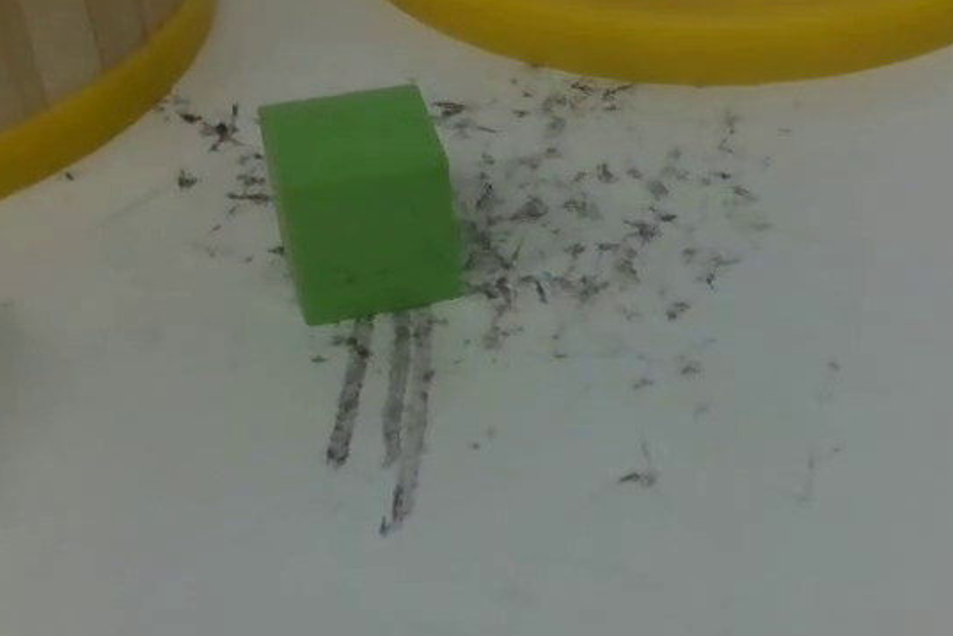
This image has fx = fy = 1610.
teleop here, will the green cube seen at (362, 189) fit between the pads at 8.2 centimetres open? Yes.
